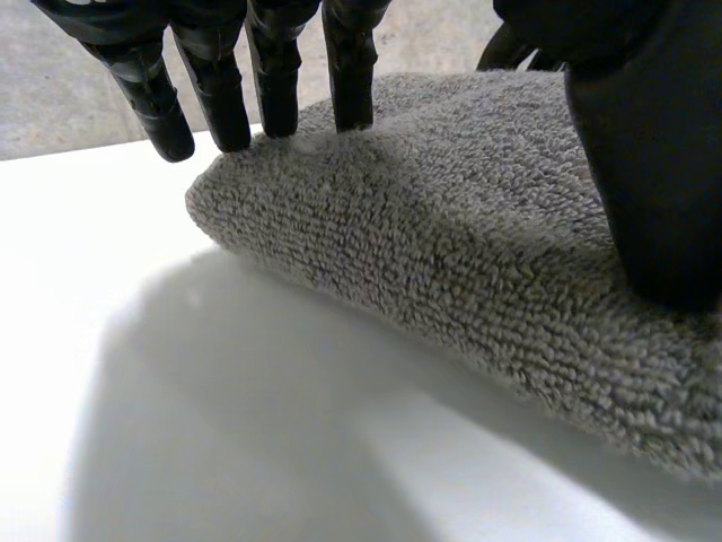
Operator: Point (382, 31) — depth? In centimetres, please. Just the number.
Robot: 73.0
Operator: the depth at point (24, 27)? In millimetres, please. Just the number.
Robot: 503
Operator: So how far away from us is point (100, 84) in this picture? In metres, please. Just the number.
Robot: 0.557
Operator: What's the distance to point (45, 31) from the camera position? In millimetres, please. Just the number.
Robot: 514
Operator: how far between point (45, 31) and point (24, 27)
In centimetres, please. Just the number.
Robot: 2.0
